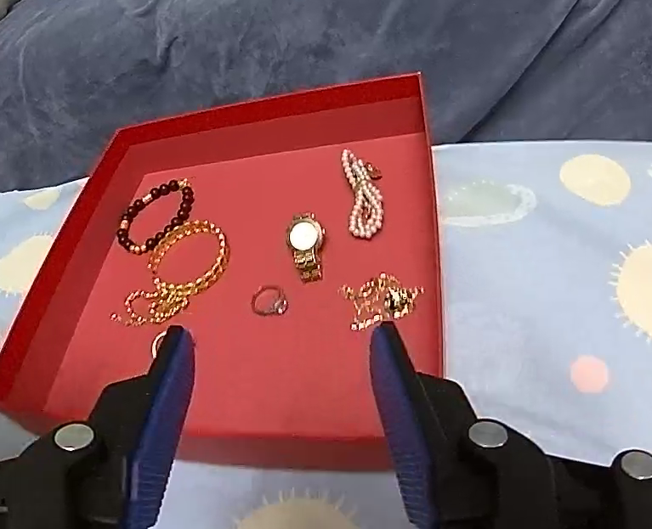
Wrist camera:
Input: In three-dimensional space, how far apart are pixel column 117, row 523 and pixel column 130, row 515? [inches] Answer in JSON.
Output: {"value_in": 0.1}
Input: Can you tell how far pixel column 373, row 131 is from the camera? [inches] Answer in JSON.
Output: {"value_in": 14.3}
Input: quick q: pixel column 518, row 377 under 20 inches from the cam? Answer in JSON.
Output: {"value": true}
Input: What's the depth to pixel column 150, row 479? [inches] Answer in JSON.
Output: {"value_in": 3.2}
